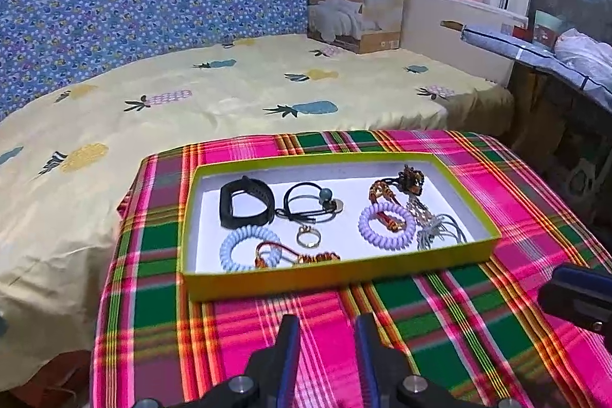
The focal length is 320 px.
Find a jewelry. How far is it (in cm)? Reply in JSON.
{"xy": [400, 241], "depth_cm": 29.0}
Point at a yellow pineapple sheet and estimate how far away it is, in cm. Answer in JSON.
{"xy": [206, 97], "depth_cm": 74.4}
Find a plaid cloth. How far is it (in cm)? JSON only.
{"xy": [472, 327], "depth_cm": 23.4}
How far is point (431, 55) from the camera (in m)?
1.296
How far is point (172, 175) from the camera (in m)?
0.344
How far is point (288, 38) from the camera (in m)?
1.332
